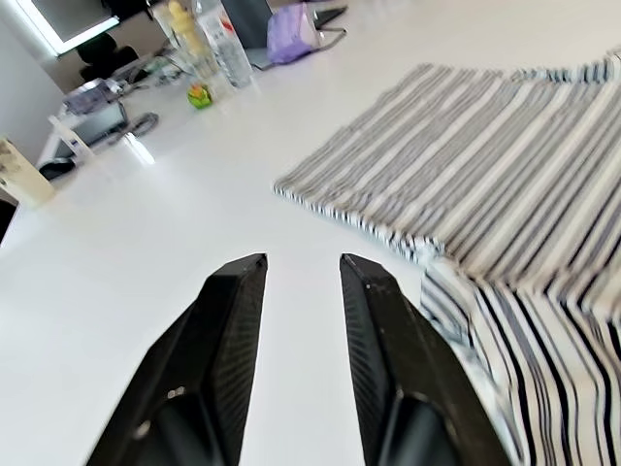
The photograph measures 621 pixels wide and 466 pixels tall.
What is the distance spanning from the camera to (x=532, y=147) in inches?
11.08

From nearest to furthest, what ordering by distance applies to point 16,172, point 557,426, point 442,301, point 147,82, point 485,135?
1. point 557,426
2. point 442,301
3. point 485,135
4. point 16,172
5. point 147,82

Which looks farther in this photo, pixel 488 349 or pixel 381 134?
pixel 381 134

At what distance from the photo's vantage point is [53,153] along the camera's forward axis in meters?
0.810

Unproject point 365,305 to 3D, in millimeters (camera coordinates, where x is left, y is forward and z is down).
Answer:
(-12, 68, 13)

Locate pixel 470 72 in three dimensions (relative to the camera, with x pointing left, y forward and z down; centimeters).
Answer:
(-21.9, 41.0, -24.8)

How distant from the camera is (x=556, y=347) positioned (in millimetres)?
175

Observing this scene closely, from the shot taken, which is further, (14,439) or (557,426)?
(14,439)

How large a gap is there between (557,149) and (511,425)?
245 millimetres

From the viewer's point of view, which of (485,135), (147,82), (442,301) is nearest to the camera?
(442,301)

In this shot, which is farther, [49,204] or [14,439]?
[49,204]

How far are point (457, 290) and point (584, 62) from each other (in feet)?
1.180

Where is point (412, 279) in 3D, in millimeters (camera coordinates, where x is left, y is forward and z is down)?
(-81, 237, 23)

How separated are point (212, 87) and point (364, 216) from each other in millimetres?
696

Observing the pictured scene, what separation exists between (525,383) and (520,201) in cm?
15.0

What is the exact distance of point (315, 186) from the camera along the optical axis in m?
0.354

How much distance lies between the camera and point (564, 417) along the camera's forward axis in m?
0.155

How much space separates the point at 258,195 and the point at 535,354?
1.054ft

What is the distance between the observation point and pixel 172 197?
0.464 metres

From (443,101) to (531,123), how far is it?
0.379ft

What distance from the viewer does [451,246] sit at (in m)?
0.240

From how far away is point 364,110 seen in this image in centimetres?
44.1

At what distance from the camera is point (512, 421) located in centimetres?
16.0
